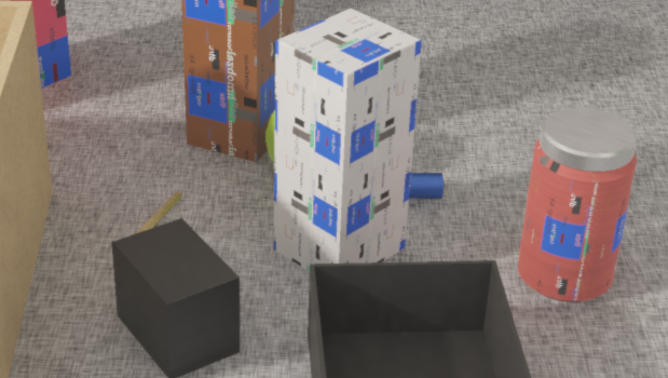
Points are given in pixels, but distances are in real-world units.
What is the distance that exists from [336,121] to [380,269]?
0.104m

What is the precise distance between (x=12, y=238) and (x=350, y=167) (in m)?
0.235

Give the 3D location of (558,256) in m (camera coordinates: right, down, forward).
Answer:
(0.159, 0.048, 0.909)

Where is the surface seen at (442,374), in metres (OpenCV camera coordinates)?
(0.073, 0.125, 0.862)

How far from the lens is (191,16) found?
40.36 inches

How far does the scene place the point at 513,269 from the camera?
3.170 feet

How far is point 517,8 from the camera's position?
1.342 metres

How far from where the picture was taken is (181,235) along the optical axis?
0.875m

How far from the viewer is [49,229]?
988 millimetres

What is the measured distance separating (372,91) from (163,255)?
17.9 cm

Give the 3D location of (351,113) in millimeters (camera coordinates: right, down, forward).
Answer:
(12, -50, 859)

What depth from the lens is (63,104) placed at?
114.7cm

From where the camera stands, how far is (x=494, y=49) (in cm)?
126.3

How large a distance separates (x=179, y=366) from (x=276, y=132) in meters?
0.183

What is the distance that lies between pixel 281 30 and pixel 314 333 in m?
0.325

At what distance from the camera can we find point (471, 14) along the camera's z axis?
132.5 cm

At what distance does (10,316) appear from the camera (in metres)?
0.854
